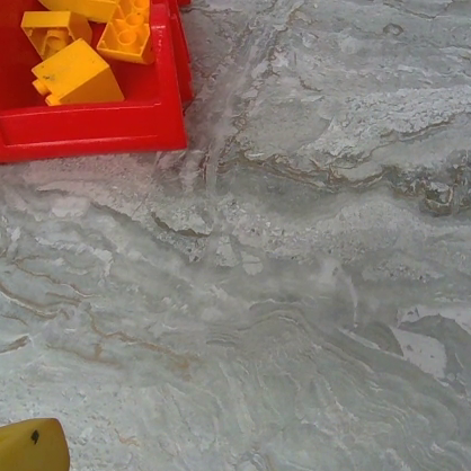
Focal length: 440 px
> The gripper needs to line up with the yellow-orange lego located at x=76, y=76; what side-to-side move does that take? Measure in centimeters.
12.6 cm to the left or so.
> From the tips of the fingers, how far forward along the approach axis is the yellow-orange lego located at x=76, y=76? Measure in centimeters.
22.8 cm from the fingertips.
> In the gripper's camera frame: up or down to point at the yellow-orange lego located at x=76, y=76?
Head up to aim at the yellow-orange lego located at x=76, y=76.
